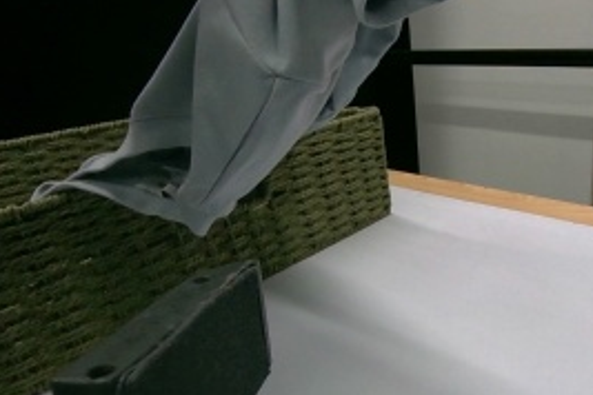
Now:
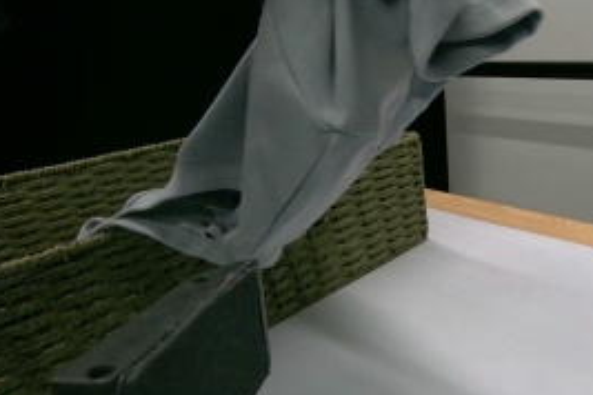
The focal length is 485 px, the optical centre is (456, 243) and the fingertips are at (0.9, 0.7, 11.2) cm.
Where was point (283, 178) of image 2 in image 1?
[231, 125]
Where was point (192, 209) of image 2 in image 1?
[148, 171]
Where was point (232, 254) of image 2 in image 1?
[185, 206]
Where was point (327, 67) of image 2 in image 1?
[270, 15]
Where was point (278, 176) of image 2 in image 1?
[226, 122]
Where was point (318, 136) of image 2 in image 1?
[263, 81]
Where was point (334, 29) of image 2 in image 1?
out of view
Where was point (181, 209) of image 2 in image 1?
[137, 171]
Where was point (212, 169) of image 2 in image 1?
[165, 127]
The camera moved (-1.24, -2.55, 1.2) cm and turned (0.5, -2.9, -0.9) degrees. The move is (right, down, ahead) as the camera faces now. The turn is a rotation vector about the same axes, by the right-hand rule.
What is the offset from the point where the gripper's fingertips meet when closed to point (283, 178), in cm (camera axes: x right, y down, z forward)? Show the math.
Same point in image 1: (231, 125)
Lens distortion: small
Corrected for the turn = (231, 125) rotated by (-0.5, 2.9, 0.9) degrees = (262, 129)
Parallax in y = 129 - 178 = -49 px
Pixels from centre = 129 - 243 = -114 px
Depth = (focal length · move down - pixels from centre · move ahead) / parallax = (485 · (-2.55) - (-114) · 1.2) / (-49) = (-1236.75 - (-136.8)) / (-49) = -1099.95 / (-49) = 22.4 cm
Right of the camera = (x - centre x) · depth / focal length = (283 - 456) · 22.4 / 485 = -8.0 cm
Down from the camera = (y - centre y) · depth / focal length = (178 - 243) · 22.4 / 485 = -3.0 cm
Offset = (right, down, depth) - fingertips = (-8.0, -3.0, 22.4) - (0.9, 0.7, 11.2) = (-8.9, -3.7, 11.2) cm
Between the fingers? no
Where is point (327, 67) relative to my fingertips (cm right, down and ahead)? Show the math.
Same point in image 1: (270, 15)
Lens distortion: small
Corrected for the turn = (270, 15) rotated by (-0.5, 2.9, 0.9) degrees = (302, 21)
Parallax in y = 21 - 67 = -46 px
Pixels from centre = 21 - 243 = -222 px
Depth = (focal length · move down - pixels from centre · move ahead) / parallax = (485 · (-2.55) - (-222) · 1.2) / (-46) = (-1236.75 - (-266.4)) / (-46) = -970.35 / (-46) = 21.1 cm
Right of the camera = (x - centre x) · depth / focal length = (327 - 456) · 21.1 / 485 = -5.6 cm
Down from the camera = (y - centre y) · depth / focal length = (67 - 243) · 21.1 / 485 = -7.7 cm
Offset = (right, down, depth) - fingertips = (-5.6, -7.7, 21.1) - (0.9, 0.7, 11.2) = (-6.5, -8.4, 9.9) cm
Between the fingers? no
